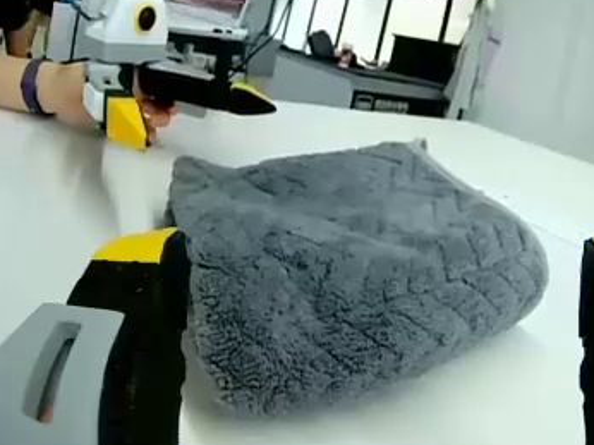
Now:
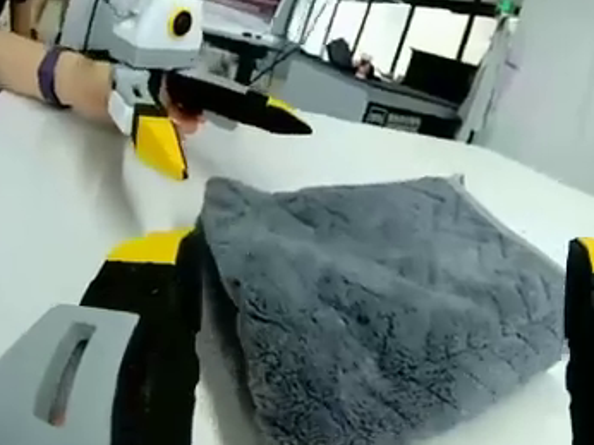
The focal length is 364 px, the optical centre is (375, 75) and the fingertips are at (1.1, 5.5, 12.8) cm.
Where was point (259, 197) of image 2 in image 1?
[222, 172]
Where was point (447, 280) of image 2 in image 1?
[395, 233]
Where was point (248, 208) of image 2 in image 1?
[211, 181]
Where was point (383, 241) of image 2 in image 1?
[336, 200]
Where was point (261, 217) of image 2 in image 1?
[224, 188]
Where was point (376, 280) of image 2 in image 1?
[321, 233]
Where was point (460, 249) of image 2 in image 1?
[414, 206]
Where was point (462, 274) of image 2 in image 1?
[413, 227]
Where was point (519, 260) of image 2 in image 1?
[475, 213]
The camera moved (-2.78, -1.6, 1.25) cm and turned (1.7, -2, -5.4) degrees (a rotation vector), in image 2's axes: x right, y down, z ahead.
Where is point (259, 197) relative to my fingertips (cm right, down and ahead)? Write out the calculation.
In image 1: (222, 172)
Lens distortion: too large to triangulate
Depth ≈ 20.9 cm
Right of the camera ≈ -7.2 cm
Down from the camera ≈ 7.6 cm
Offset = (right, down, depth) - fingertips = (-7.2, 7.6, 20.9) - (1.1, 5.5, 12.8) = (-8.3, 2.1, 8.1) cm
Between the fingers? no
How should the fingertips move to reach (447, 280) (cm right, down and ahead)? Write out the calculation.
In image 1: (395, 233)
Lens distortion: too large to triangulate
Depth ≈ 15.9 cm
Right of the camera ≈ 3.6 cm
Down from the camera ≈ 10.3 cm
Offset = (right, down, depth) - fingertips = (3.6, 10.3, 15.9) - (1.1, 5.5, 12.8) = (2.5, 4.8, 3.1) cm
Between the fingers? no
